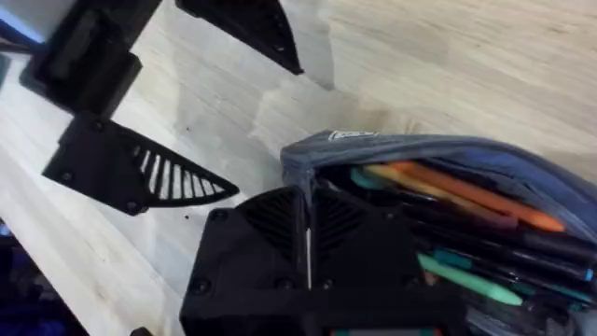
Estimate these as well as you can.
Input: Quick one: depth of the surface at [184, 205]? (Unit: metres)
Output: 0.212 m
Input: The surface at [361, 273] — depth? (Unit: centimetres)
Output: 11.5 cm
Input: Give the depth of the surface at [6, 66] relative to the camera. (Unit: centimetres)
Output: 53.4 cm
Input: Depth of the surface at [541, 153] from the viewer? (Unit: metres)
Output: 0.241 m
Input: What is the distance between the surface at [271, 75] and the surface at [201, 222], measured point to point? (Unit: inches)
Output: 6.7 in
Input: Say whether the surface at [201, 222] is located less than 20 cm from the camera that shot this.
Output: no
